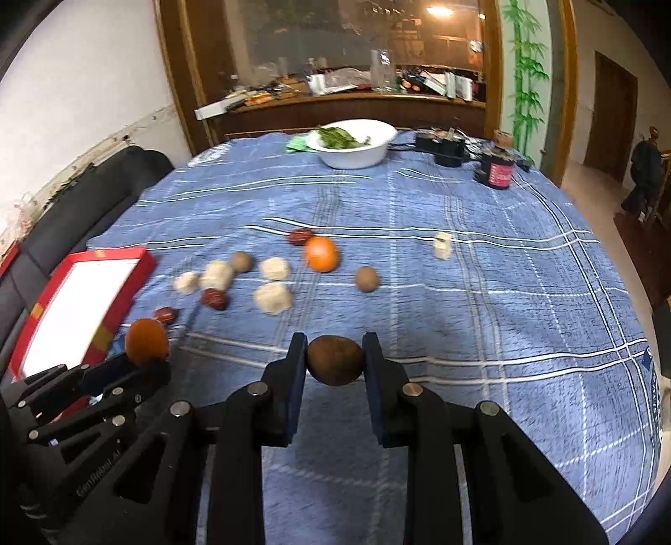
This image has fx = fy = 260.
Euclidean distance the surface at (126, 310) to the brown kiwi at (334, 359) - 26 cm
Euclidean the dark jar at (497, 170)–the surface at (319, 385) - 35 cm
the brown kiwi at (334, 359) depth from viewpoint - 10 cm
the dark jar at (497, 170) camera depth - 29 cm
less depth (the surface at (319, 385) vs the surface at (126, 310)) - the surface at (319, 385)
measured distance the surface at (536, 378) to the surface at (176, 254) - 38 cm
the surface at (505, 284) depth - 18 cm
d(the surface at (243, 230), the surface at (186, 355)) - 14 cm
